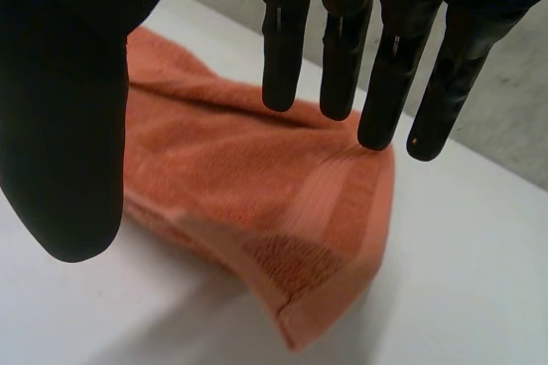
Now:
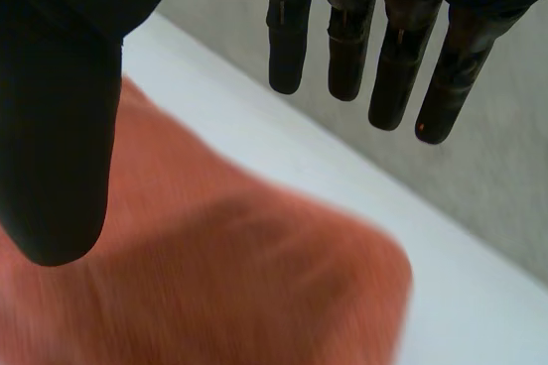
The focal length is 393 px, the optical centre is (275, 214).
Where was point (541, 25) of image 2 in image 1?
out of view
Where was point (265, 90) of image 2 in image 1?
[216, 16]
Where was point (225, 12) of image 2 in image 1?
out of view
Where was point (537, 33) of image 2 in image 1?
out of view
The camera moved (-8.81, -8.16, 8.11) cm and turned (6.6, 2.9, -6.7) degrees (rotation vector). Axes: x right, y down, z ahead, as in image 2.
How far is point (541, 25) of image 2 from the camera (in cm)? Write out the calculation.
Same point in image 1: out of view, so can't triangulate
Depth by eye ≈ 50.0 cm
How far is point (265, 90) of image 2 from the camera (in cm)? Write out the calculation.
Same point in image 1: (216, 16)
Lens distortion: small
Without the rotation = (216, 16) rotated by (-6.6, -2.9, 6.7) degrees = (219, 62)
Disparity in x = 219 − 265 = -46 px
Pixels from centre = 219 − 275 = -56 px
Depth = (focal length × move right − pixels from centre × move ahead) / disparity = (393 × (-8.81) − (-56) × 8.11) / (-46) = (-3462.33 − (-454.16)) / (-46) = -3008.17 / (-46) = 65.4 cm
